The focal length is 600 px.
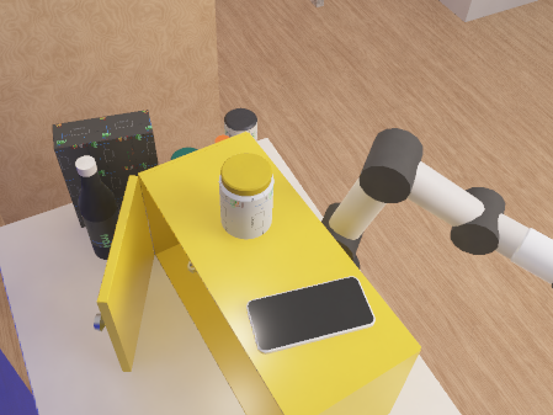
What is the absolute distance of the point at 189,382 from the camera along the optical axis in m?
0.98

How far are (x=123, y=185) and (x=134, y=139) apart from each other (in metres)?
0.11

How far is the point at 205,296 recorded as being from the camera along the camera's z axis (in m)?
1.07

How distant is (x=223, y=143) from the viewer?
39.30 inches

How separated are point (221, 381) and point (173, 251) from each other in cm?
26.4

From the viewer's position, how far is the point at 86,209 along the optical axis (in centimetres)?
100.4

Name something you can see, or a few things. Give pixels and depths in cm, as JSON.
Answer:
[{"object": "jar", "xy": [246, 195], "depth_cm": 79.9}, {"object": "bottle", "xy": [96, 207], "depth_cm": 100.1}, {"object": "phone", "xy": [309, 314], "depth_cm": 79.8}]

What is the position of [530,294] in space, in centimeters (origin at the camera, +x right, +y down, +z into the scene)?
(91.8, 31.6, 217.0)

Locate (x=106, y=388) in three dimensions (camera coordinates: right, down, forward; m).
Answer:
(-0.268, 0.284, 0.967)

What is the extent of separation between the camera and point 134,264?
3.154ft

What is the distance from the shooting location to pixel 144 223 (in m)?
1.02

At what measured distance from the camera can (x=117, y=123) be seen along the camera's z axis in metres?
1.03

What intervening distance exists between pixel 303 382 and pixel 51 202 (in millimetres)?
1067

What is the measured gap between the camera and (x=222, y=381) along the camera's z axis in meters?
0.98
